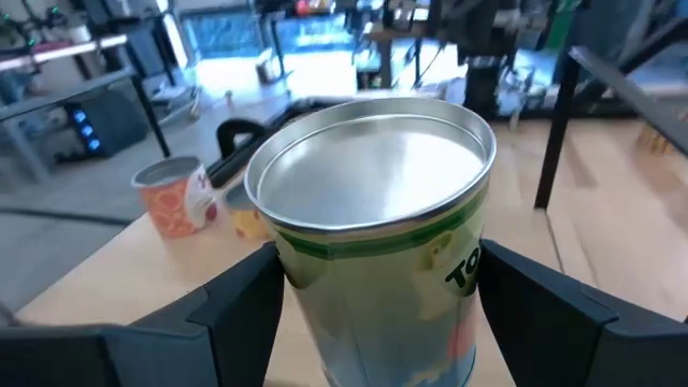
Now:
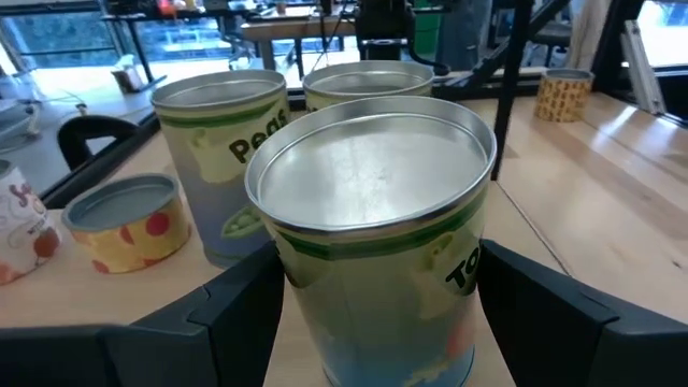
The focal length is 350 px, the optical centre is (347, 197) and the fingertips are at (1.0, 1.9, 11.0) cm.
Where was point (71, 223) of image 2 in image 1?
[227, 202]
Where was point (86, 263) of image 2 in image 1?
[232, 229]
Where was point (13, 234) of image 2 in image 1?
[197, 205]
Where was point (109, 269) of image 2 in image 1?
[244, 235]
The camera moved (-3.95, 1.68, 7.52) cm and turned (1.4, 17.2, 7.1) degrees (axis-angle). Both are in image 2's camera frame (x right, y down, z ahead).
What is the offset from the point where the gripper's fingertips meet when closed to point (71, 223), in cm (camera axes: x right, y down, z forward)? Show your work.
In image 1: (227, 202)
Lens distortion: small, but the point shifts too little to triangulate reliably
Depth ≈ 19.7 cm
Right of the camera ≈ -15.8 cm
Down from the camera ≈ 1.4 cm
From the fingertips = (right, down, depth) - fingertips = (-15.8, 1.4, 19.7) - (1.0, 1.9, 11.0) = (-16.8, -0.5, 8.7) cm
Would the fingertips close on that exact spot? no
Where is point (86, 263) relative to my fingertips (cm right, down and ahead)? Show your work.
In image 1: (232, 229)
Lens distortion: small, but the point shifts too little to triangulate reliably
Depth ≈ 21.5 cm
Right of the camera ≈ -16.3 cm
Down from the camera ≈ 4.1 cm
From the fingertips = (right, down, depth) - fingertips = (-16.3, 4.1, 21.5) - (1.0, 1.9, 11.0) = (-17.3, 2.2, 10.5) cm
Would the fingertips close on that exact spot? no
